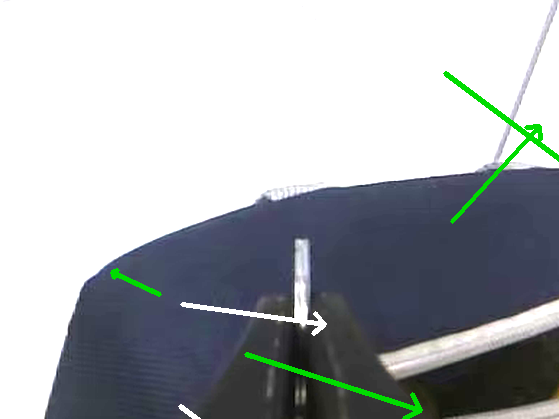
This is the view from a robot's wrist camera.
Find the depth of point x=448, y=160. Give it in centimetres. 57.7
